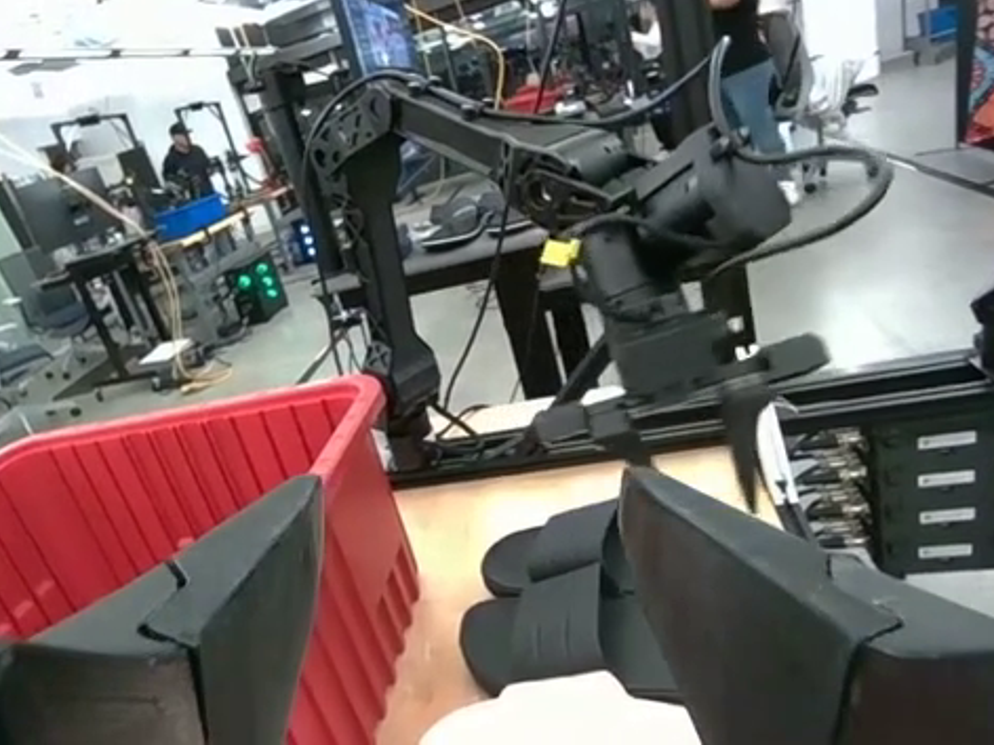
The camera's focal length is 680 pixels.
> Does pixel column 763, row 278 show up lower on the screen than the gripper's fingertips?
no
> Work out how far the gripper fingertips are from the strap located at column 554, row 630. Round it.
0.40 m
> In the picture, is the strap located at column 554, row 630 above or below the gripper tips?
below
